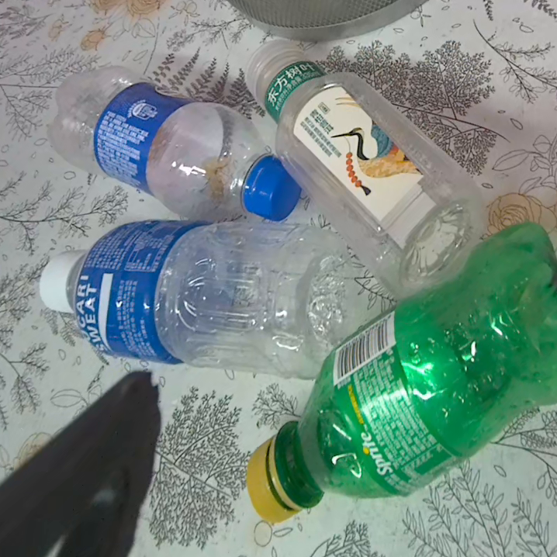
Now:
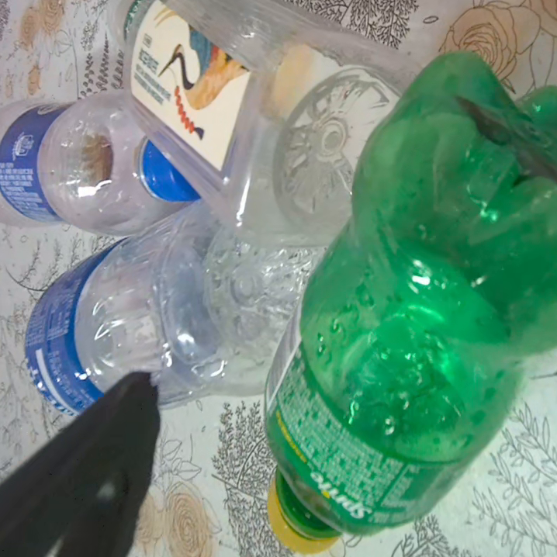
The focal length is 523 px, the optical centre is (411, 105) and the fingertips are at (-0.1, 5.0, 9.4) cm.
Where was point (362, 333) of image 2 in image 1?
[448, 351]
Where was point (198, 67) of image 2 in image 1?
[376, 151]
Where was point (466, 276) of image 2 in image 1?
[535, 342]
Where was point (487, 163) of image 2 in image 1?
[554, 292]
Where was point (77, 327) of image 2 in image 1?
[166, 270]
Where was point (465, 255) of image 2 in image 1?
[534, 332]
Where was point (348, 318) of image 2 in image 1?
[443, 340]
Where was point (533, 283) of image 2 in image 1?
out of view
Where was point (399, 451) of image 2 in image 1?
[439, 431]
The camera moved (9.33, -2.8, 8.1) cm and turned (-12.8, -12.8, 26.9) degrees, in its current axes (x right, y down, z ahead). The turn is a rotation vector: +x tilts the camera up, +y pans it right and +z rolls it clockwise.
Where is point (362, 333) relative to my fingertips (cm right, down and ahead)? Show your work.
Match in image 1: (448, 351)
Lens distortion: small
Without the rotation = (448, 351) rotated by (12.8, 12.8, -26.9) degrees = (641, 165)
Disparity in x = 641 - 362 = 279 px
Pixels from centre = 641 - 411 = 230 px
Depth = (focal length * move right - pixels from centre * move ahead) / disparity = (523 * 9.33 - 230 * 8.1) / 279 = (4879.59 - 1863) / 279 = 3016.59 / 279 = 10.8 cm
Right of the camera: about -1.0 cm
Down from the camera: about 4.4 cm
Offset = (right, down, depth) - fingertips = (-1.0, 4.4, 10.8) - (-0.1, 5.0, 9.4) = (-0.9, -0.6, 1.4) cm
Between the fingers? no
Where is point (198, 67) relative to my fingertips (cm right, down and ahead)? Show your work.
Match in image 1: (376, 151)
Lens distortion: small
Without the rotation = (376, 151) rotated by (12.8, 12.8, -26.9) degrees = (487, 21)
Disparity in x = 487 - 198 = 289 px
Pixels from centre = 487 - 411 = 76 px
Depth = (focal length * move right - pixels from centre * move ahead) / disparity = (523 * 9.33 - 76 * 8.1) / 289 = (4879.59 - 615.6) / 289 = 4263.99 / 289 = 14.8 cm
Right of the camera = (x - centre x) * depth / focal length = (198 - 411) * 14.8 / 523 = -6.0 cm
Down from the camera = (y - centre y) * depth / focal length = (67 - 105) * 14.8 / 523 = -1.1 cm
Offset = (right, down, depth) - fingertips = (-6.0, -1.1, 14.8) - (-0.1, 5.0, 9.4) = (-5.9, -6.1, 5.4) cm
Between the fingers? no
